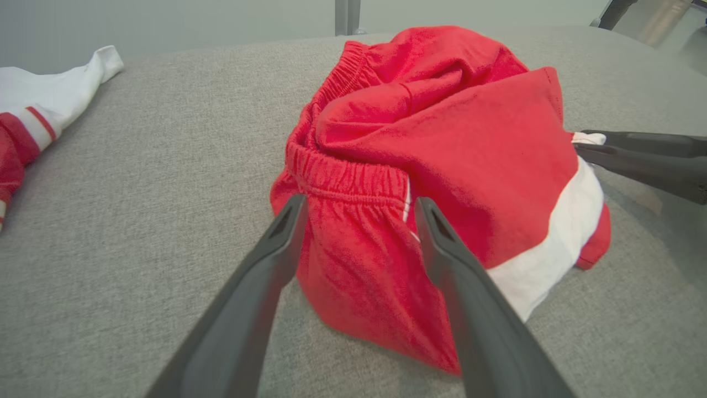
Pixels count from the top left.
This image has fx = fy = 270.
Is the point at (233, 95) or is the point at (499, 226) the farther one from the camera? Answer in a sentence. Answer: Between the point at (233, 95) and the point at (499, 226), the one lying at greater depth is the point at (233, 95).
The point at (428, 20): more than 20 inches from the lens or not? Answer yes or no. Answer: Yes
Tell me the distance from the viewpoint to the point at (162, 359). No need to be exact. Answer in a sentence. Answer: Measured from the camera, the point at (162, 359) is 4 inches away.
